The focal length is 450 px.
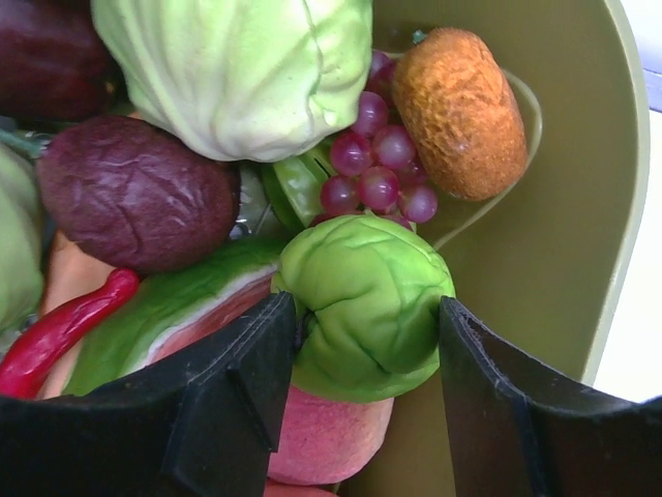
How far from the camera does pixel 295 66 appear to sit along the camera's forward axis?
5.25 inches

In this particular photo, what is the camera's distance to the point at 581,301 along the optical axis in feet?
0.48

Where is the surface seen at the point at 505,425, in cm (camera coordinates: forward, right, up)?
(6.0, 2.4, -2.5)

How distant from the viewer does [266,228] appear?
0.25 metres

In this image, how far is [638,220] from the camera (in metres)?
0.14

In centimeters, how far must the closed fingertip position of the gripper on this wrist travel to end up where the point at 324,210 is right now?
7.3

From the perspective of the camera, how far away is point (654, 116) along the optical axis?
1.291ft

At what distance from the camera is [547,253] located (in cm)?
16.8

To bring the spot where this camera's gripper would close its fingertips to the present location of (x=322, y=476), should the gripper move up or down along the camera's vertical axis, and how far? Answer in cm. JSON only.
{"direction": "down", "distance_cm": 7.2}

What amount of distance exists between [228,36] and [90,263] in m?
0.10

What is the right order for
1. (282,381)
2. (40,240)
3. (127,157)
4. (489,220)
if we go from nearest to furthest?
1. (282,381)
2. (127,157)
3. (40,240)
4. (489,220)

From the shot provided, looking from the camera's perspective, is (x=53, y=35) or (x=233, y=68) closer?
(x=233, y=68)

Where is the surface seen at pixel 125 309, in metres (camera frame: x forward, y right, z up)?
(0.176, -0.076, -0.023)

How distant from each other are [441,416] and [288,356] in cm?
8.4

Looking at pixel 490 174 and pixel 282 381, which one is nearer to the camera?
pixel 282 381

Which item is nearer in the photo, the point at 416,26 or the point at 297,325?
the point at 297,325

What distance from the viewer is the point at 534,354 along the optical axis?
0.510 feet

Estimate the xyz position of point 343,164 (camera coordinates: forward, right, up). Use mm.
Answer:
(190, 6, 35)

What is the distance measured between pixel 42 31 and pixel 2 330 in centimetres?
10.1

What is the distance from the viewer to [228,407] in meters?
0.09

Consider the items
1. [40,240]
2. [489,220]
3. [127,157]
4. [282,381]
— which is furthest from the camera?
[489,220]

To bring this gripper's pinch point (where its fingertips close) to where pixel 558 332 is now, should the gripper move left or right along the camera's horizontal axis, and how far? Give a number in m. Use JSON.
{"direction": "right", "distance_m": 0.068}

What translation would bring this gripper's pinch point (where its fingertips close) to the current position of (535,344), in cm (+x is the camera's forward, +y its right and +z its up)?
(0.8, 6.3, -1.7)

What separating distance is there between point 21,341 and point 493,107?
182 millimetres

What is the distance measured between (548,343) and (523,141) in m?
0.08

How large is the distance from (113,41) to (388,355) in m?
0.13

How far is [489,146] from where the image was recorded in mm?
157
